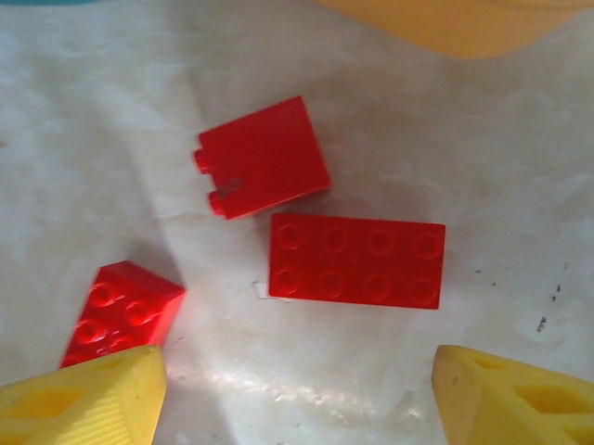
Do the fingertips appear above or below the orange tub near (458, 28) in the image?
below
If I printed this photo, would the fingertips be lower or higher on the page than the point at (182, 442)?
higher
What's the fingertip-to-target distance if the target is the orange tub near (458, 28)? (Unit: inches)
4.4
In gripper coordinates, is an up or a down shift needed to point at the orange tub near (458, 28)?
up
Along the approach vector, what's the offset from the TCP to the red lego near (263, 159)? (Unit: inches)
2.0
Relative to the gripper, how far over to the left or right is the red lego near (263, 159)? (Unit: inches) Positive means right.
-0.5
